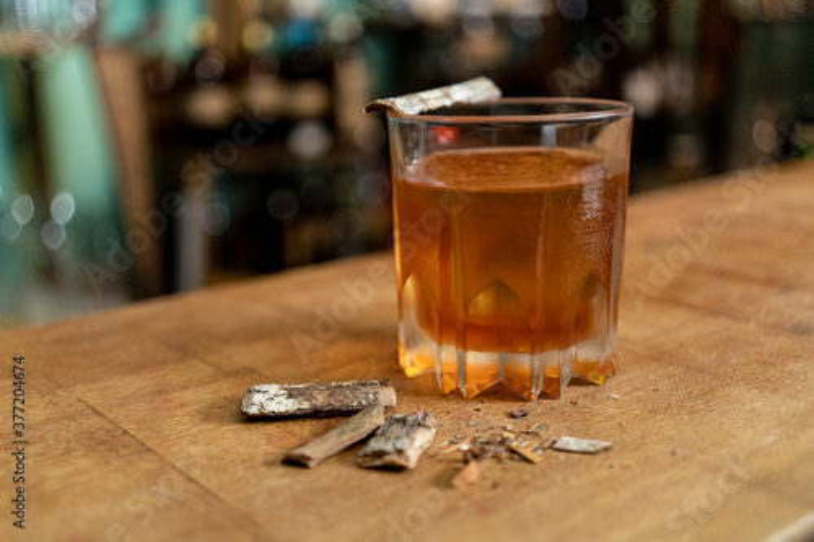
- If you measured straight from the point at (x=7, y=397) to the amber drink @ (x=510, y=243) with a ruler, what would you get in cm? Don't use digits.
- Seventeen centimetres
- If you measured straight from the ridged glass base @ (x=508, y=368) to the bark strip on table @ (x=315, y=399) with a ruler, what would you get in cm? Don't use digits.
- Seven centimetres
- If you measured straight from the point at (x=793, y=461) to the point at (x=469, y=399) with a ruler, what would you get in cm? Don't use digits.
- Ten centimetres
- I need to know if the ridged glass base is closer than 30 centimetres to the camera. True or false?
- False
